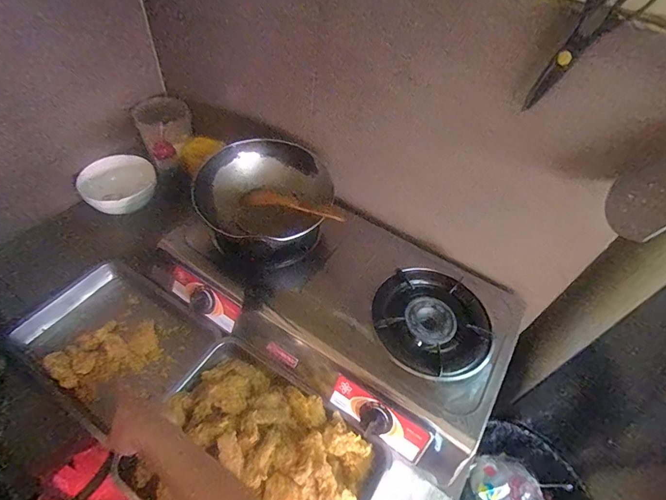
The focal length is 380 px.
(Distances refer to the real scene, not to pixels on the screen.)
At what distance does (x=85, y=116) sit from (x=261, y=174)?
18.59 inches

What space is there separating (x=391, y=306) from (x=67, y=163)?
925mm

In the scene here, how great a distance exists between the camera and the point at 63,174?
3.362 feet

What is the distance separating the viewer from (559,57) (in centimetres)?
47.8

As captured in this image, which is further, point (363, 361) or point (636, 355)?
point (636, 355)

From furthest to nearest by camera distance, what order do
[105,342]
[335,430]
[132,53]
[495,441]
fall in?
[495,441], [132,53], [105,342], [335,430]

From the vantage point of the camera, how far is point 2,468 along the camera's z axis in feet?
2.319

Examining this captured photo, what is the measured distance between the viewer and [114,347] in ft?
2.406

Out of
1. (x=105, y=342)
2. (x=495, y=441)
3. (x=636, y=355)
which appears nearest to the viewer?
(x=105, y=342)

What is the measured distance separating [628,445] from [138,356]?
3.942 ft

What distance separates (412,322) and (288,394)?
0.271 meters

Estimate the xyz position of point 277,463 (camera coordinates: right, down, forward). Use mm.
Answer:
(-87, 338, 596)

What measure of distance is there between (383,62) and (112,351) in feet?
2.514

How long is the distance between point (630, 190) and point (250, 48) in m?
0.928

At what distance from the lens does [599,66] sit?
0.481 m

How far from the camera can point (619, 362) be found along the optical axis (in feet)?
3.298

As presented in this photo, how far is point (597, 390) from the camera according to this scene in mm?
1025

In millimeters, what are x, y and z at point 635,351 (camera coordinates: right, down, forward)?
(782, 263, 983)

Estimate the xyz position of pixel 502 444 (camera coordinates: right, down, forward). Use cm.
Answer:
(48.9, 56.0, 109.5)

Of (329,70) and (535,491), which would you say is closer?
(329,70)

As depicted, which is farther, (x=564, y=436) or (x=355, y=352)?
(x=564, y=436)

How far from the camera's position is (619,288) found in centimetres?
68.0

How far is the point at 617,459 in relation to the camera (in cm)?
98.0
